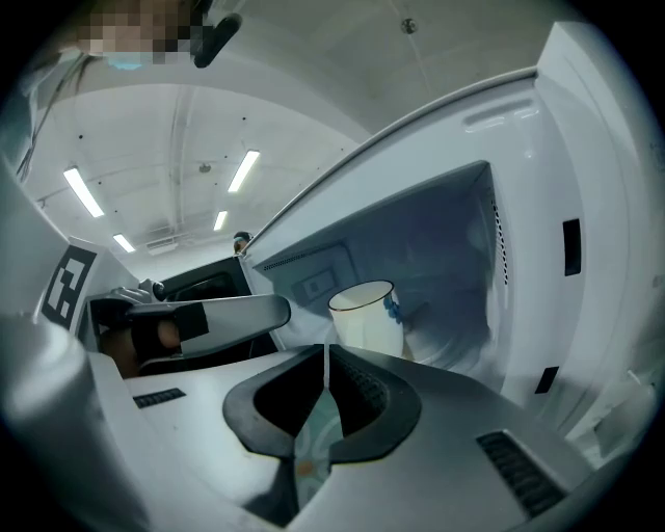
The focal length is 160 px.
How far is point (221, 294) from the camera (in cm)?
21.0
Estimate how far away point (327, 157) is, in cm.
397.4
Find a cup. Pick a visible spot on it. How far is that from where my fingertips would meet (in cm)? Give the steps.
Where the fingertips would meet: at (322, 338), depth ≈ 10.7 cm
Cup: at (367, 316), depth ≈ 13.8 cm
Forward = object depth − fingertip depth = 13.8 − 10.7 = 3.1 cm
Right of the fingertips ≈ 3.9 cm
Down from the fingertips ≈ -0.6 cm
Distance = √(forward² + right² + down²) = √(3.1² + 3.9² + (-0.6)²) = 5.0 cm
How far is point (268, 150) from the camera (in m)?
2.873
